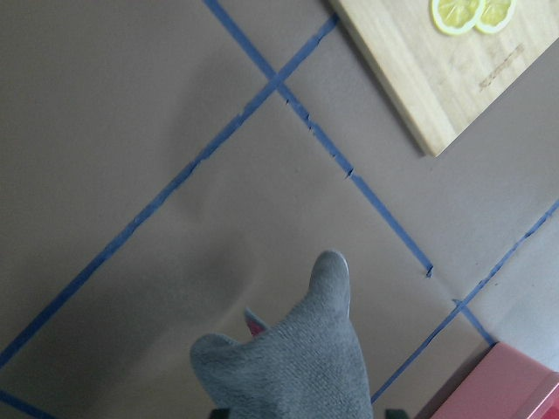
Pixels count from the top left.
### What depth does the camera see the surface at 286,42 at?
0.38 meters.

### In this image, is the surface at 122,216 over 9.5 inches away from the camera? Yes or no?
Yes.

